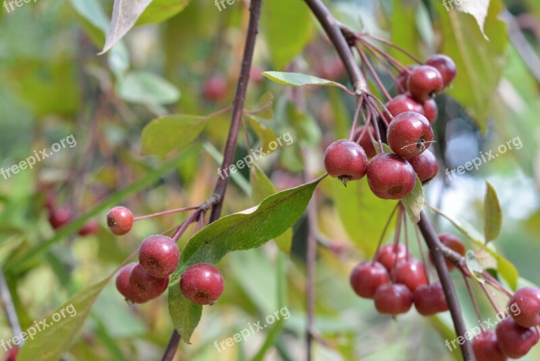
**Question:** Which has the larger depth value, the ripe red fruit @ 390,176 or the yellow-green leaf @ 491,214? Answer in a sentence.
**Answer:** My answer is the yellow-green leaf.

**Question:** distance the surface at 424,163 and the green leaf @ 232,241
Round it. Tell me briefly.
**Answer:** About 6 centimeters.

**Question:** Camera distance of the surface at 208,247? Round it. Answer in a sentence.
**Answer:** That's 26 centimeters.

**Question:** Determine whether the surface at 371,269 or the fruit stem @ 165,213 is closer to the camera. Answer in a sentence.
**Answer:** That's the fruit stem @ 165,213.

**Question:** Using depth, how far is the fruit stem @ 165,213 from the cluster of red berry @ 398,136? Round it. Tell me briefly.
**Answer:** 7 centimeters or so.

